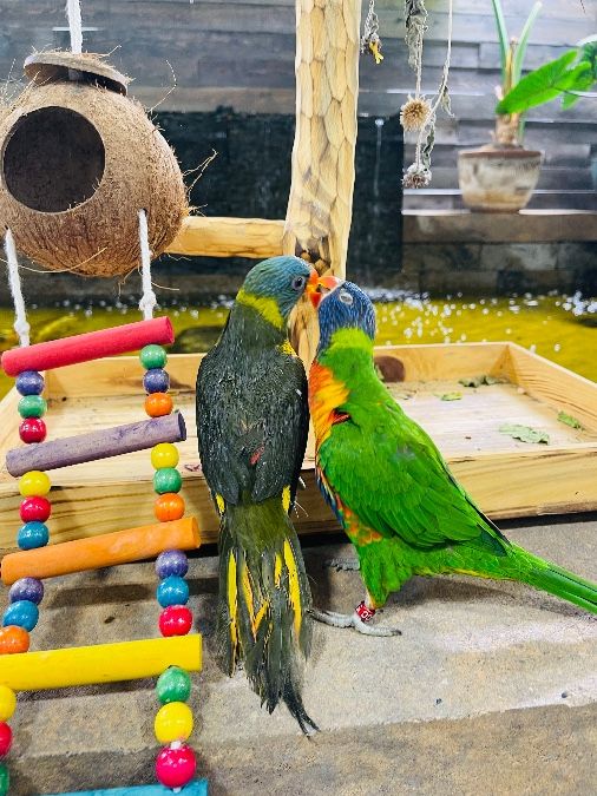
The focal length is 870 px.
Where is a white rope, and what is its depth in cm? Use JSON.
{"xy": [145, 270], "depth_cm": 49.7}
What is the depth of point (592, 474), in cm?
56.5
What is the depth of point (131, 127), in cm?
48.6
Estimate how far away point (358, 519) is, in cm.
45.9
